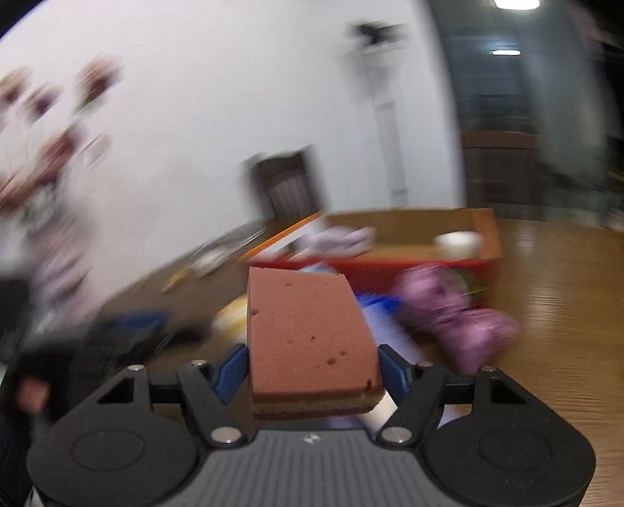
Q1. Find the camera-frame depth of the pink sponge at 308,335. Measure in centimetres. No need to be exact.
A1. About 13 centimetres.

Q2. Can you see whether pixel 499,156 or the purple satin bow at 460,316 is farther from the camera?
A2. Farther: pixel 499,156

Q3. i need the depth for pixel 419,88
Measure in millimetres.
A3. About 1483 millimetres.

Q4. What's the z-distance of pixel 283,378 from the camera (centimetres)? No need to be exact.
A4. Somewhere near 11 centimetres.

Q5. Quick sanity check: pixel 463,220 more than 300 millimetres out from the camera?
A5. yep

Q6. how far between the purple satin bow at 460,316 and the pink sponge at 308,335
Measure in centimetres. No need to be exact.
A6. I'd say 17 centimetres.

